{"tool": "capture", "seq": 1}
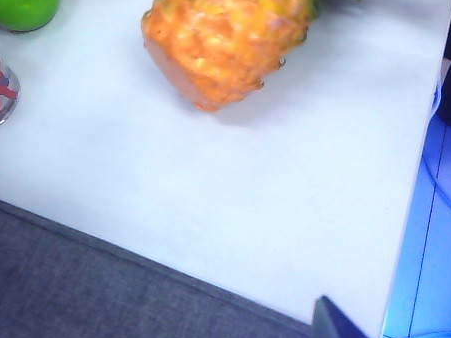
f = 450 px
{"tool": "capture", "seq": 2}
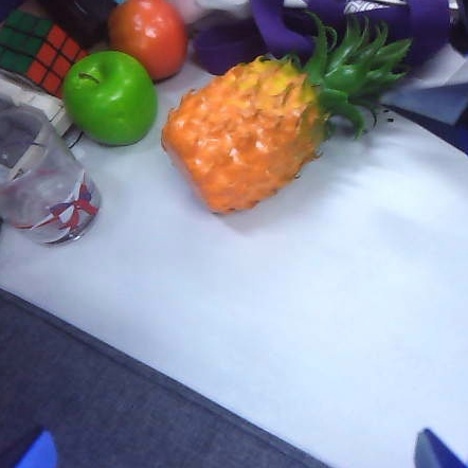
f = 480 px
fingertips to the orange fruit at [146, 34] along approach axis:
0.414 m
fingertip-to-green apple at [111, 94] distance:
0.381 m
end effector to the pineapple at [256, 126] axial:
0.280 m
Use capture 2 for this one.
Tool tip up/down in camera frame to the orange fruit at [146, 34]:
up
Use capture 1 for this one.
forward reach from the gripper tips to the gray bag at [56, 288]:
0.154 m
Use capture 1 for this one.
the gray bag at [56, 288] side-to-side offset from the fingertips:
left by 0.080 m
